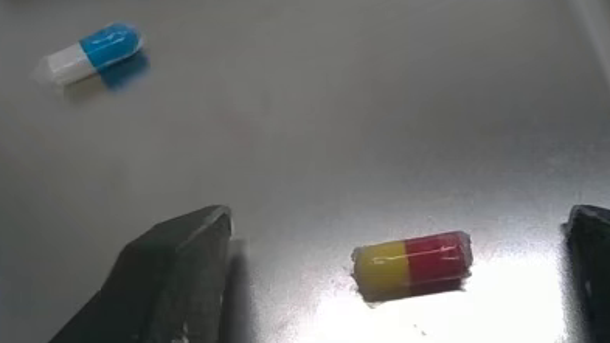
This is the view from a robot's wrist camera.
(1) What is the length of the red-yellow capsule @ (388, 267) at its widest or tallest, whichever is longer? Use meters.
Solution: The longest measurement of the red-yellow capsule @ (388, 267) is around 0.019 meters.
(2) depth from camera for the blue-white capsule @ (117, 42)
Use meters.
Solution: The blue-white capsule @ (117, 42) appears at a camera distance of 0.130 meters.
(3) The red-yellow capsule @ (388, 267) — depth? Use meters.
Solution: The scene depth at the red-yellow capsule @ (388, 267) is 0.100 meters.
